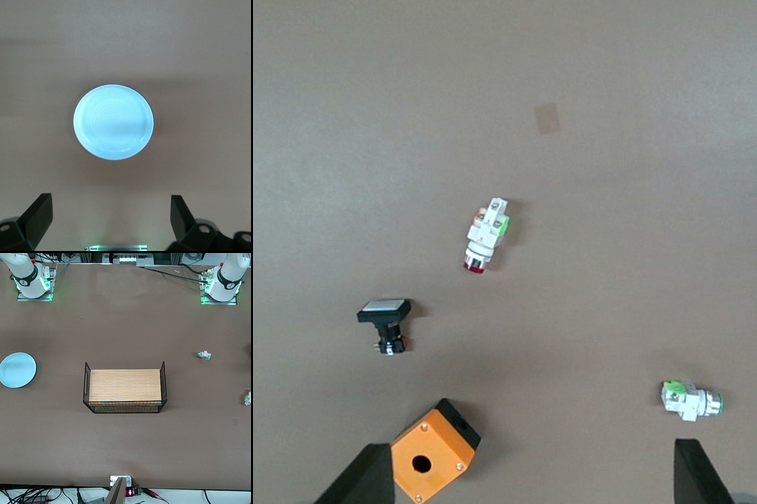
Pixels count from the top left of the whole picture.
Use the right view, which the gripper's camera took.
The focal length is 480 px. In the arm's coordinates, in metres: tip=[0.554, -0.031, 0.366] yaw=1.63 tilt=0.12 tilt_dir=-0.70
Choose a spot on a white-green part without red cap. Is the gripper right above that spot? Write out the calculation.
White-green part without red cap: at (692, 400)
Where the gripper would land: (586, 268)
Gap right in the image ≈ 0.115 m
Gap up in the image ≈ -0.137 m
Image right, in the arm's axes = (cos(yaw), sin(yaw)) = (cos(1.63), sin(1.63)) = (-0.059, 0.998)
Image up, in the arm's axes = (-sin(yaw), cos(yaw)) = (-0.998, -0.059)
Move = gap right × image right + gap up × image up = 0.115 × (-0.059, 0.998) + (-0.137) × (-0.998, -0.059) = (0.130, 0.123) m
Target = tip + move = (0.554, -0.031) + (0.130, 0.123) = (0.684, 0.092) m
Length of the move = √(0.130² + 0.123²) = 0.179 m
Lined up (within 0.02 m)? 0.179 ≥ 0.02, so no
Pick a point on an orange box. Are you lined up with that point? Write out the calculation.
Orange box: at (433, 454)
Where the gripper would land: (586, 268)
Gap right in the image ≈ -0.164 m
Gap up in the image ≈ -0.193 m
Image right, in the arm's axes = (cos(yaw), sin(yaw)) = (cos(1.63), sin(1.63)) = (-0.059, 0.998)
Image up, in the arm's axes = (-sin(yaw), cos(yaw)) = (-0.998, -0.059)
Move = gap right × image right + gap up × image up = -0.164 × (-0.059, 0.998) + (-0.193) × (-0.998, -0.059) = (0.202, -0.152) m
Target = tip + move = (0.554, -0.031) + (0.202, -0.152) = (0.756, -0.183) m
Length of the move = √(0.202² + (-0.152)²) = 0.253 m
Lined up (within 0.02 m)? 0.253 ≥ 0.02, so no
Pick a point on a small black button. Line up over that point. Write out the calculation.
Small black button: at (387, 321)
Where the gripper would land: (586, 268)
Gap right in the image ≈ -0.216 m
Gap up in the image ≈ -0.052 m
Image right, in the arm's axes = (cos(yaw), sin(yaw)) = (cos(1.63), sin(1.63)) = (-0.059, 0.998)
Image up, in the arm's axes = (-sin(yaw), cos(yaw)) = (-0.998, -0.059)
Move = gap right × image right + gap up × image up = -0.216 × (-0.059, 0.998) + (-0.052) × (-0.998, -0.059) = (0.065, -0.213) m
Target = tip + move = (0.554, -0.031) + (0.065, -0.213) = (0.619, -0.244) m
Length of the move = √(0.065² + (-0.213)²) = 0.223 m
Already lined up (within 0.02 m)? 0.223 ≥ 0.02, so no
